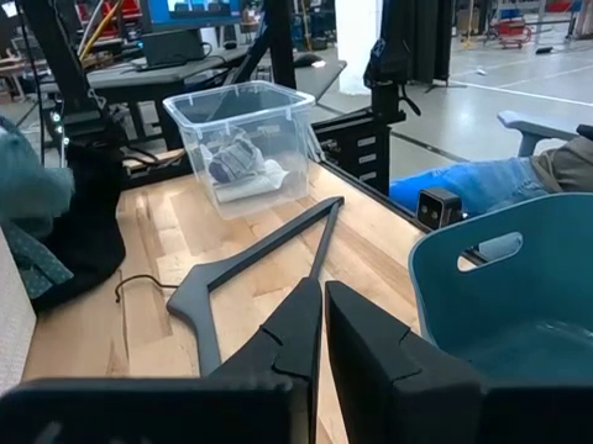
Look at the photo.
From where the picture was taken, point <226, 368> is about 6 centimeters away.
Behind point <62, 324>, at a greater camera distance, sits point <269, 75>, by 32 centimeters.
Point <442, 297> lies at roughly 32 centimeters from the camera.
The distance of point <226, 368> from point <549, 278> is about 37 centimeters.
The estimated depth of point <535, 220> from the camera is 33 centimeters.
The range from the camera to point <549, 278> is 35 centimeters.
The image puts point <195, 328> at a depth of 40 centimeters.
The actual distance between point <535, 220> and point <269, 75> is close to 56 centimeters.
